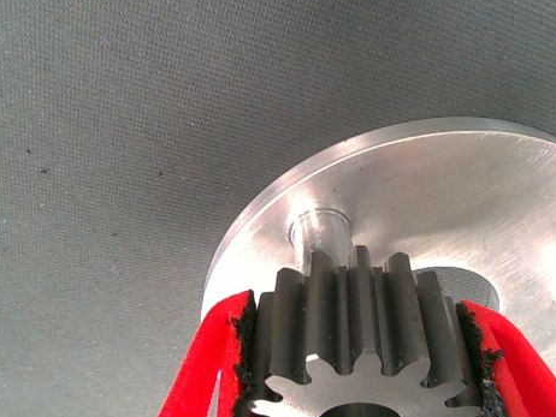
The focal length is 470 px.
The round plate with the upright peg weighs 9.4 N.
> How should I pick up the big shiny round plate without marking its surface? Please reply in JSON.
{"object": "shiny round plate", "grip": "hold it by the outer rim", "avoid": "dragging it or scraping its polished face"}
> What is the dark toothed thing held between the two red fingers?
It is a gear.
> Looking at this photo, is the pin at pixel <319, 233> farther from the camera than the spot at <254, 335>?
yes
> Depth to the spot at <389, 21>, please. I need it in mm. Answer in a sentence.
The spot at <389, 21> has a depth from the camera of 96 mm.
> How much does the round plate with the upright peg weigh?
9.4 N
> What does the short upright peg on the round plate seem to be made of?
It seems to be made of shiny metal.
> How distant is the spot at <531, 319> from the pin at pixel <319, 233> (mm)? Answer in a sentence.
Measured point to point, the pin at pixel <319, 233> and the spot at <531, 319> are 86 mm apart.
